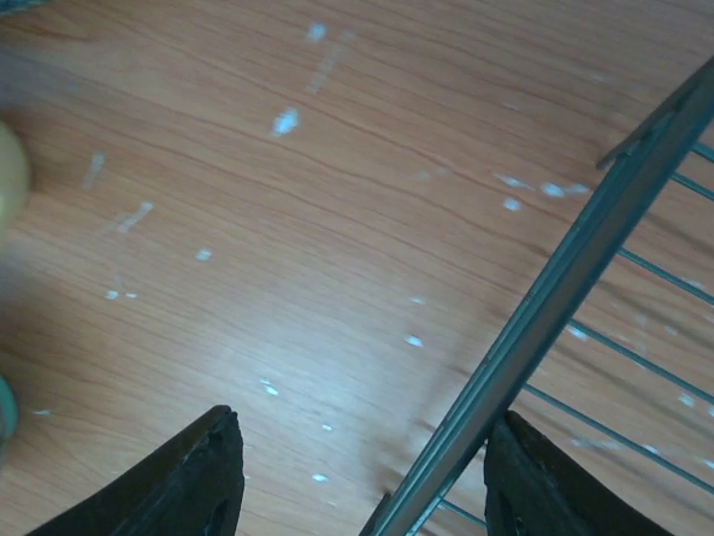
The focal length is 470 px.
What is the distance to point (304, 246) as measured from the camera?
209mm

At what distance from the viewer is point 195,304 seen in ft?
0.734

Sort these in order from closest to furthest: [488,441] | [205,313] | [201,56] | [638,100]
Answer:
[488,441] → [638,100] → [201,56] → [205,313]

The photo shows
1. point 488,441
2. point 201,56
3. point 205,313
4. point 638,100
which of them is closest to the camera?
point 488,441

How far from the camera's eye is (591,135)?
7.09 inches

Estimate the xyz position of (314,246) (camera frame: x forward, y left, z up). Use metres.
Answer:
(0.208, 0.019, 0.010)

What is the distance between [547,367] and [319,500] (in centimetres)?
12.6

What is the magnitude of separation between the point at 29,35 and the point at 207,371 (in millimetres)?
176

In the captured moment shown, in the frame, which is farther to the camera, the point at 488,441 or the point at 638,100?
the point at 638,100

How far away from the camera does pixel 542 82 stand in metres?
0.180

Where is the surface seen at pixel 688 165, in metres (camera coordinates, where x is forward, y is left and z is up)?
(0.176, -0.126, 0.039)

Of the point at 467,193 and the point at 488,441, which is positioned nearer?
the point at 488,441

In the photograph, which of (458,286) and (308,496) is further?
(308,496)

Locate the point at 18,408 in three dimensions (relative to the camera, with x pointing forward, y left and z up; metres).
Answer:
(0.254, 0.184, -0.077)

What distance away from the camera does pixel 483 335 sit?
0.662ft

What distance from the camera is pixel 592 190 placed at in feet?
0.602

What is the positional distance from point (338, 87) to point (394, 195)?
1.97 inches

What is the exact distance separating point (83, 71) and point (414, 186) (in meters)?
0.160

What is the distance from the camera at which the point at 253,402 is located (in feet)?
0.746

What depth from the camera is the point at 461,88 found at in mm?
185

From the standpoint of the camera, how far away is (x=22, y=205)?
0.227 m

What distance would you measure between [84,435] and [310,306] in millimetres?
148

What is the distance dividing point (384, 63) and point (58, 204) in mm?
169
